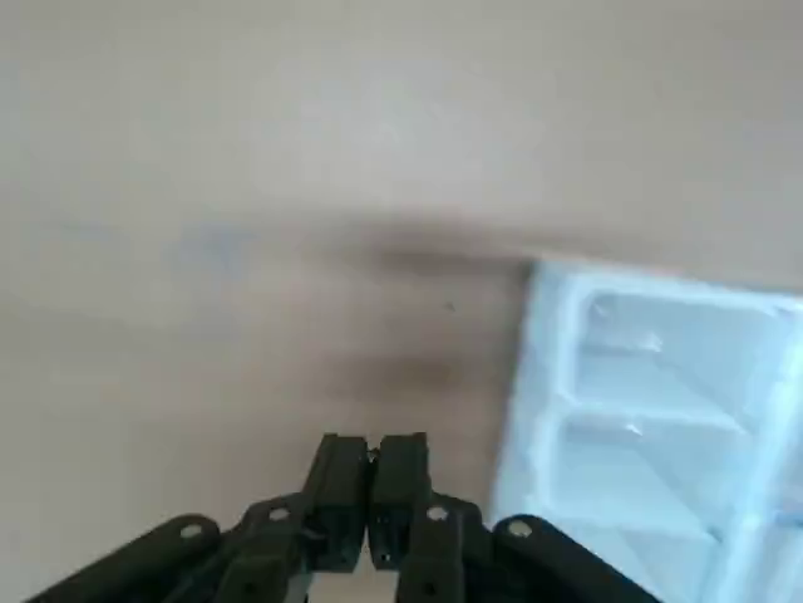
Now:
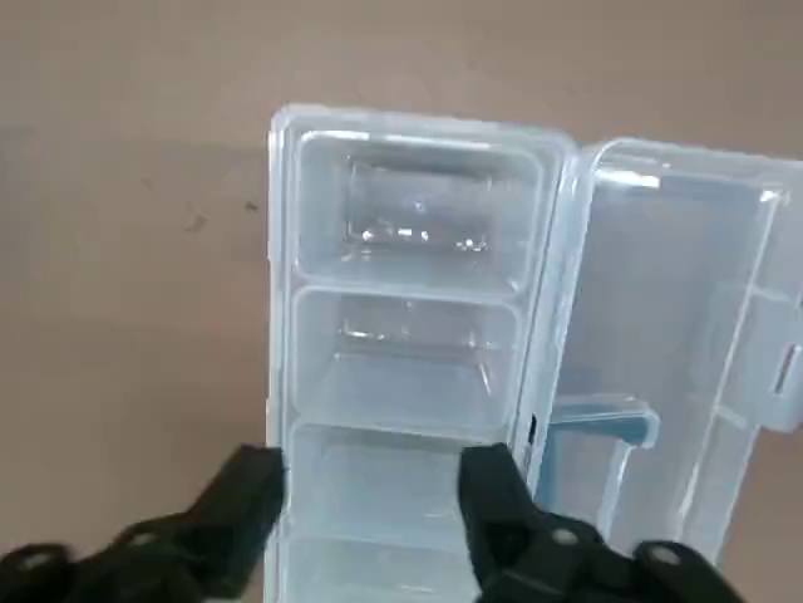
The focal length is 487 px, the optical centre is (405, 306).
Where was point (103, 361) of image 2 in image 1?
[292, 434]
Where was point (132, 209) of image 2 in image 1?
[336, 302]
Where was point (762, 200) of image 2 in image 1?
out of view
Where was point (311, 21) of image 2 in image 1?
[517, 150]
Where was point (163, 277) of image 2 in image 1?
[358, 361]
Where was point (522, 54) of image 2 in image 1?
[697, 184]
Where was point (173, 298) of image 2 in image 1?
[365, 380]
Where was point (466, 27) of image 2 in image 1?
[650, 160]
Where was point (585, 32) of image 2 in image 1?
[752, 167]
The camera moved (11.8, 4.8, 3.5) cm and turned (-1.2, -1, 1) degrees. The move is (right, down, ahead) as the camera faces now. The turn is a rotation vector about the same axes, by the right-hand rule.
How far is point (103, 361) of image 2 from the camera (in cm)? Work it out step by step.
Same point in image 1: (292, 434)
Lens distortion: small
Corrected for the turn = (292, 434) rotated by (1.2, 1, -1) degrees = (304, 425)
Parallax in x = 304 − 103 = 201 px
Pixels from centre = 304 − 405 = -101 px
Depth = (focal length × move right − pixels from centre × move ahead) / parallax = (487 × 11.8 − (-101) × 3.5) / 201 = (5746.6 − (-353.5)) / 201 = 6100.1 / 201 = 30.3 cm
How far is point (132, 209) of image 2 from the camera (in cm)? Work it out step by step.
Same point in image 1: (336, 302)
Lens distortion: small
Corrected for the turn = (336, 302) rotated by (1.2, 1, -1) degrees = (344, 293)
Parallax in x = 344 − 132 = 212 px
Pixels from centre = 344 − 405 = -61 px
Depth = (focal length × move right − pixels from centre × move ahead) / parallax = (487 × 11.8 − (-61) × 3.5) / 212 = (5746.6 − (-213.5)) / 212 = 5960.1 / 212 = 28.1 cm
